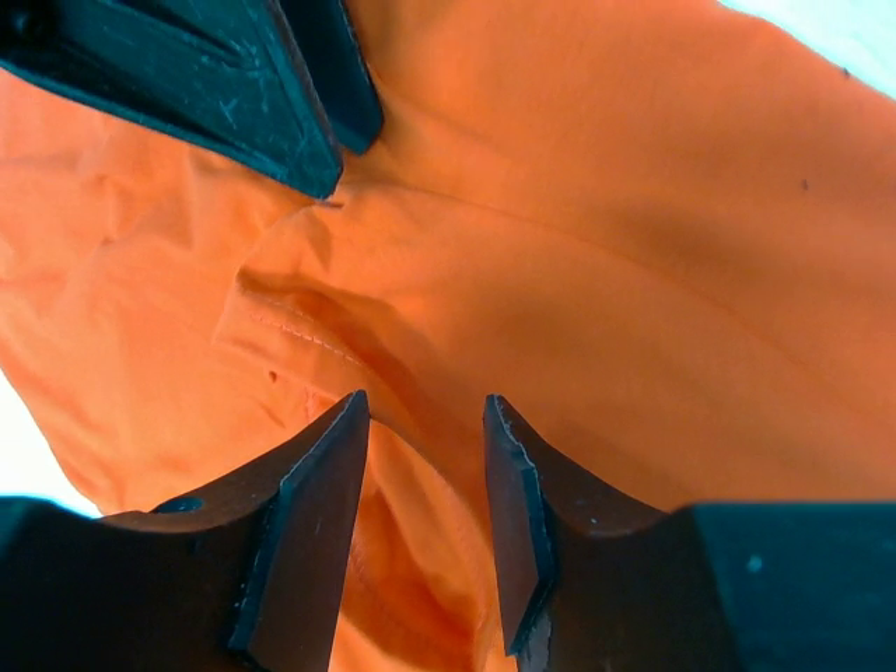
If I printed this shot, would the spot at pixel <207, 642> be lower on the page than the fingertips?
yes
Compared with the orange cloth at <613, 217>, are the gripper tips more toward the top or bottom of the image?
bottom
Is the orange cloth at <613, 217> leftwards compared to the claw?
no
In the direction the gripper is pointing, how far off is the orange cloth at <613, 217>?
3.8cm
